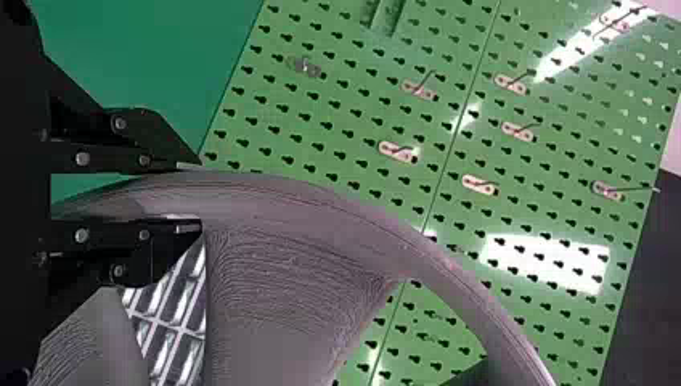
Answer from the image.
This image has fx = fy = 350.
From where the picture was taken, point (559, 164) is about 78 centimeters away.
The photo places point (535, 172) at a depth of 77 centimeters.
The distance between the lens and point (379, 60) is 76 centimeters.
Measured from the camera, point (445, 237) is 74 centimeters away.
The distance between the lens and point (367, 16) is 76 centimeters.
The camera depth at point (185, 36) is 73 centimeters.
Looking through the camera, point (241, 148) is about 71 centimeters away.
